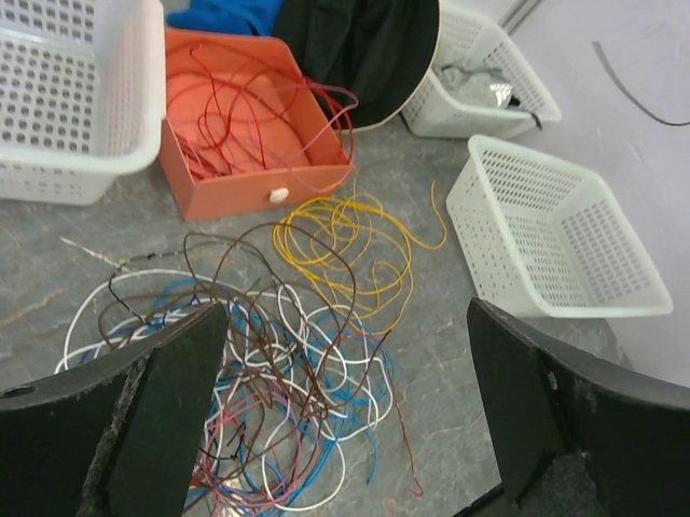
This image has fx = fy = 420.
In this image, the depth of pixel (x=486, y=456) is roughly 0.457 m.
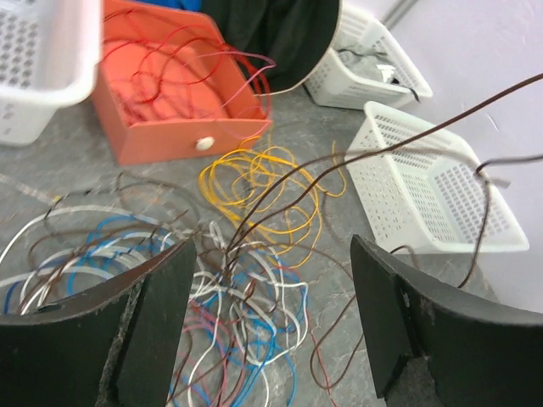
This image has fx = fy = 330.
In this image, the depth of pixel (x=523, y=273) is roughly 0.661 m.
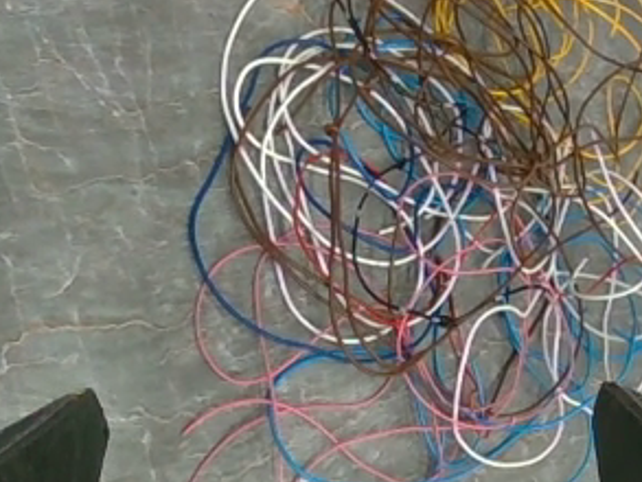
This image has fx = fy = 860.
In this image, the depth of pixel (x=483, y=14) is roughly 0.437 m.
